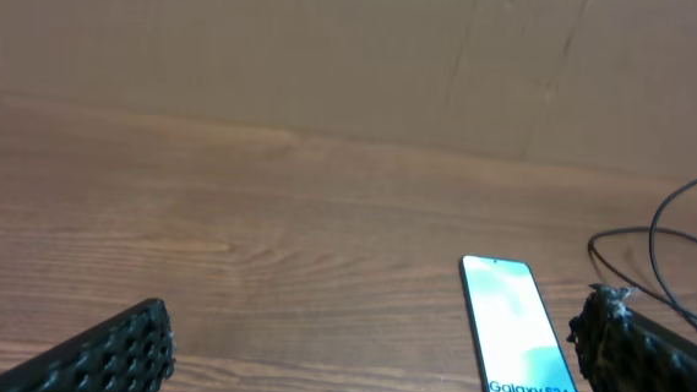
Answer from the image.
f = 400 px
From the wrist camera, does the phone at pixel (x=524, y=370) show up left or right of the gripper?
Right!
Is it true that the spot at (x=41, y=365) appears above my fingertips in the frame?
No.
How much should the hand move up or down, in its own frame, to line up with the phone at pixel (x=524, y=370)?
It's 21.2 cm down in the gripper's frame.
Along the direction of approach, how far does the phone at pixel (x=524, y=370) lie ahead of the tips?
Around 15.3 cm to go.
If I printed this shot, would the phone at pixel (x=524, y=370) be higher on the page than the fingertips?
No.
